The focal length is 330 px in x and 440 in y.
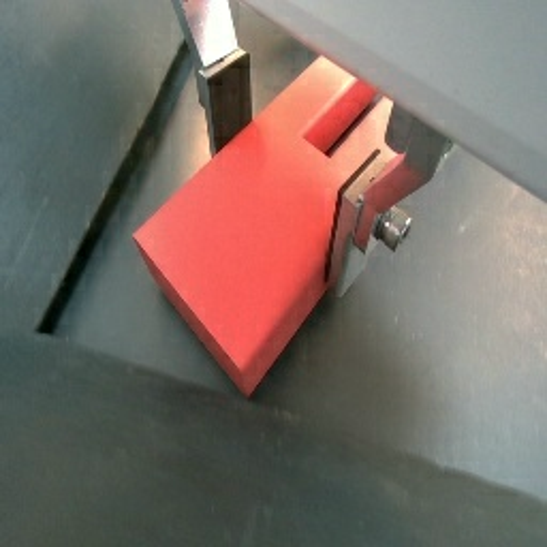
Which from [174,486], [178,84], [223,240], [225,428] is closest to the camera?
[174,486]

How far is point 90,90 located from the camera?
0.559ft

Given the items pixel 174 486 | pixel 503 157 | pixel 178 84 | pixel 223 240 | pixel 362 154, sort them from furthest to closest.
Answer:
pixel 178 84 > pixel 362 154 > pixel 223 240 > pixel 174 486 > pixel 503 157

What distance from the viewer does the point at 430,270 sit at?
0.493 ft

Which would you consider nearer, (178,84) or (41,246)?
(41,246)

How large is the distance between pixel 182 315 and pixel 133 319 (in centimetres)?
2.3

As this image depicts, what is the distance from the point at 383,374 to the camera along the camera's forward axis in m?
0.131

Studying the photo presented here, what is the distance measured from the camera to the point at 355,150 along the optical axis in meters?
0.158

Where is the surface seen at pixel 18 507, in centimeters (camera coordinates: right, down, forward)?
(-5.0, 3.6, 6.7)

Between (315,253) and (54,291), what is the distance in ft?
0.370

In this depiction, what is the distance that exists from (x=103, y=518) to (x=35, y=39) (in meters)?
0.169

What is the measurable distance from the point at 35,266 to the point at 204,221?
0.073 meters

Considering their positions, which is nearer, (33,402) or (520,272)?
(33,402)

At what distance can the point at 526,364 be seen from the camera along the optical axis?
13.0 cm

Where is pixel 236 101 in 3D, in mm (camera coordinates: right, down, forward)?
(-15, -62, 159)

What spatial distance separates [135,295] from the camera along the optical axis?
0.500ft

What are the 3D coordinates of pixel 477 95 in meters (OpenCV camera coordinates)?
(0.037, -0.024, 0.058)

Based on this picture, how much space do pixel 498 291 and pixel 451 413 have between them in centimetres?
5.0

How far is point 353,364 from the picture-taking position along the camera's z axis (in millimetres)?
134

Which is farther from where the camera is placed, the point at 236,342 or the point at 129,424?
the point at 236,342

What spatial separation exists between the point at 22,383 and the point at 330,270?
0.371ft

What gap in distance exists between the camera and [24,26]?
15.6 cm

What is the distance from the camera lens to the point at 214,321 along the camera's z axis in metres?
0.124
